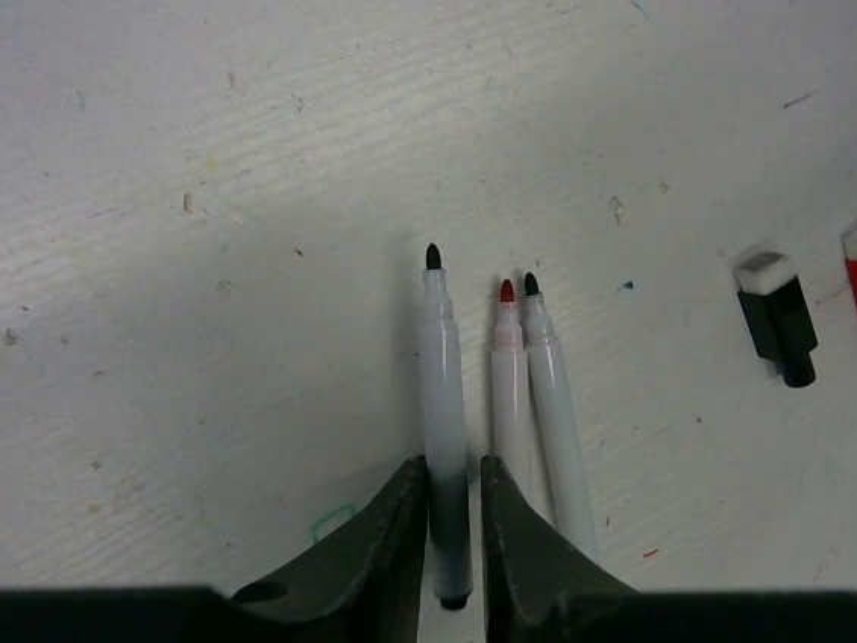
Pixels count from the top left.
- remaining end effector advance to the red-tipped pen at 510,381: 17 mm
